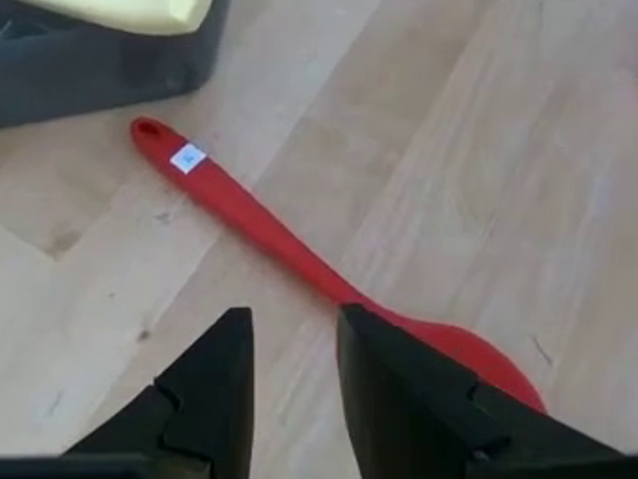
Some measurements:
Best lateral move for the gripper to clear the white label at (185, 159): right.
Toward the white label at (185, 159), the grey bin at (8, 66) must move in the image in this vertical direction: down.
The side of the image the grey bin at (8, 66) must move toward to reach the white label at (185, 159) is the right.
